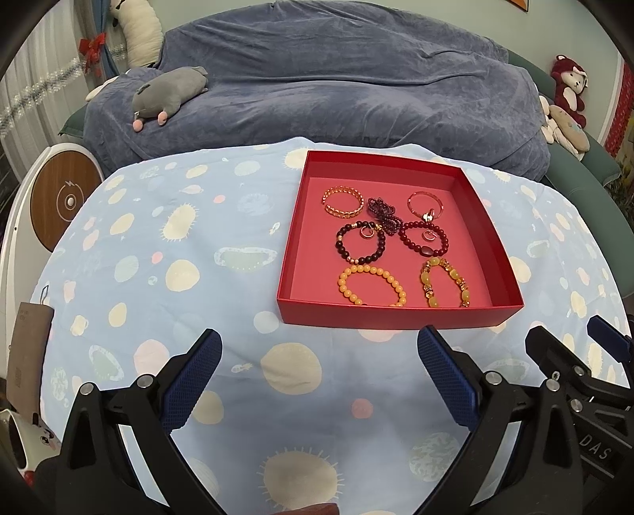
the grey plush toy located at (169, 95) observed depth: 70cm
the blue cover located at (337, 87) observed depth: 83cm
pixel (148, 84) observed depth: 64cm
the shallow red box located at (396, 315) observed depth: 19cm
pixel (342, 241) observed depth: 29cm
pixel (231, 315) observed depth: 23cm
